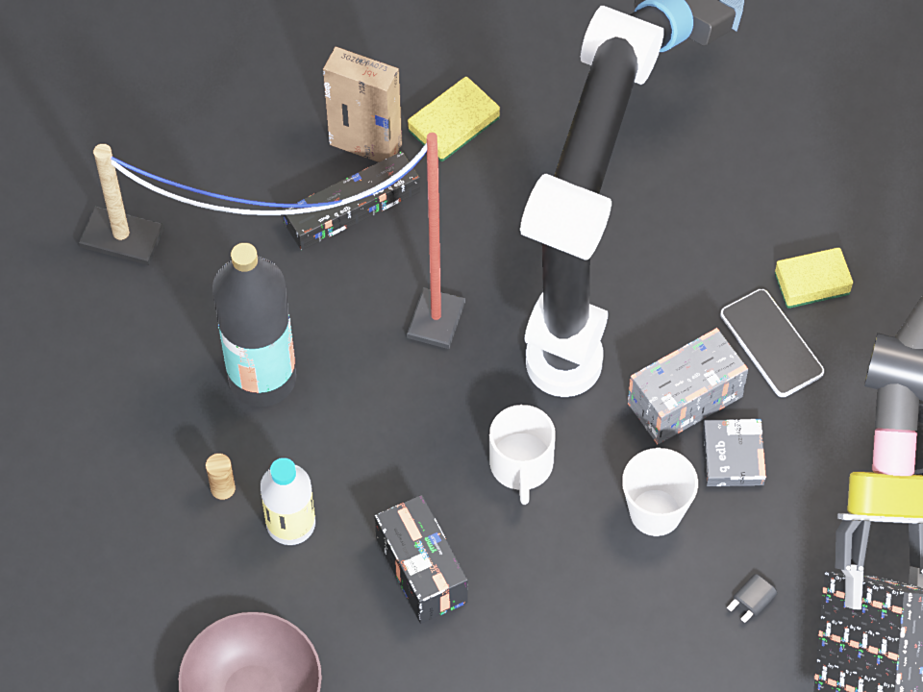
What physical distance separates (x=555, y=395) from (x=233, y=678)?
55.3cm

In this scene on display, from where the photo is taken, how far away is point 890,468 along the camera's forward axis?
2.883 m

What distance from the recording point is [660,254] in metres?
3.422

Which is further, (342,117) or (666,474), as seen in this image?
(342,117)

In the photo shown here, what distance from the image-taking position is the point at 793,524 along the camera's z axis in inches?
127.41

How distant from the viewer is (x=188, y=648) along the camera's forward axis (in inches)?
122.28

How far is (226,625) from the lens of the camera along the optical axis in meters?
3.130

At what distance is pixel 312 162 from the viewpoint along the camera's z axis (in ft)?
11.455

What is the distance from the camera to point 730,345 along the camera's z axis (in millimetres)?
3269

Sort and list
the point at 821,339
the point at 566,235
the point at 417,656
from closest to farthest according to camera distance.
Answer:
the point at 566,235 → the point at 417,656 → the point at 821,339

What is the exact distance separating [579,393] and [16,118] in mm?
866

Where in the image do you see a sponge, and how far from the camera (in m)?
(455, 117), 3.493 m

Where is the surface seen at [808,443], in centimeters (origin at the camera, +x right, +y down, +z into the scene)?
(44.0, 12.4, 328.9)

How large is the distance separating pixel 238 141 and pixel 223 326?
1.410ft

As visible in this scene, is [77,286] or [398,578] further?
[77,286]

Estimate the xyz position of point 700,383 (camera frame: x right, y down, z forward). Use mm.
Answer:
(299, 46, 3244)

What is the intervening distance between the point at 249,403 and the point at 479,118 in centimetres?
51.3

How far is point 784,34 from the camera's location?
3.590 m
